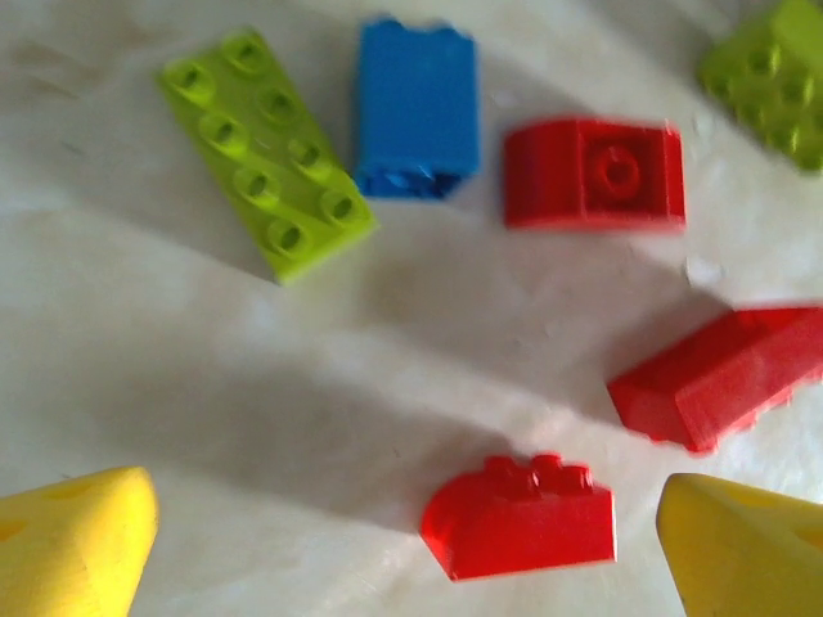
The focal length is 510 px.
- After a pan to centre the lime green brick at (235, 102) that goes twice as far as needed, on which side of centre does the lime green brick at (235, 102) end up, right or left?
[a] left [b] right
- [b]
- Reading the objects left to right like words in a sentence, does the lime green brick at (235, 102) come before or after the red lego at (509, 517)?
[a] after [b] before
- [b]
